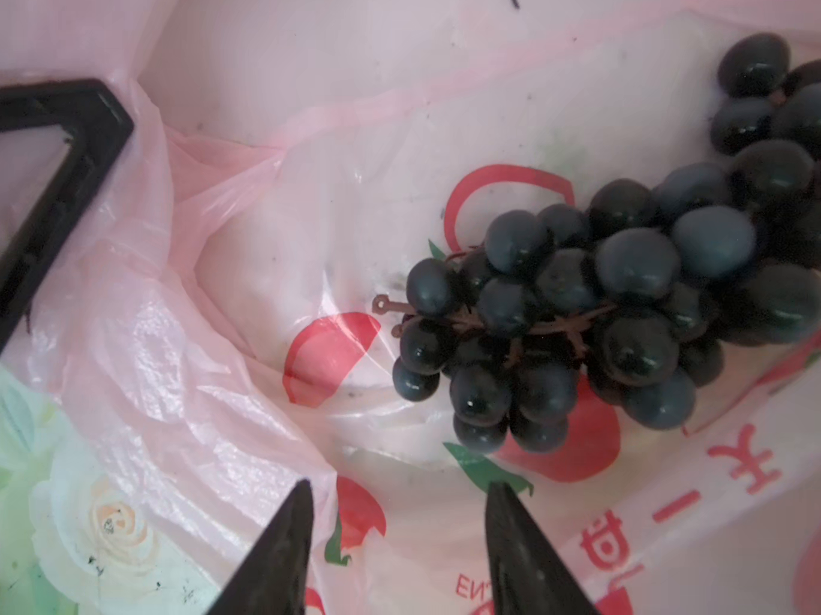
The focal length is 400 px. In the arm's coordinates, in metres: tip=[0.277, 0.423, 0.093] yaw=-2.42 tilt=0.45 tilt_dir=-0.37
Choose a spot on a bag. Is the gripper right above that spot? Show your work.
Bag: at (361, 96)
Spot straight below the gripper: (434, 393)
Offset right in the image ≈ -0.031 m
Offset up in the image ≈ 0.116 m
Image right, in the arm's axes = (cos(yaw), sin(yaw)) = (cos(-2.42), sin(-2.42)) = (-0.751, -0.661)
Image up, in the arm's axes = (-sin(yaw), cos(yaw)) = (0.661, -0.751)
Move = offset right × image right + offset up × image up = -0.031 × (-0.751, -0.661) + 0.116 × (0.661, -0.751) = (0.100, -0.067) m
Goal = tip + move = (0.277, 0.423) + (0.100, -0.067) = (0.377, 0.356) m
Length of the move = √(0.100² + (-0.067)²) = 0.120 m
Lined up (within 0.02 m)? 0.120 ≥ 0.02, so no
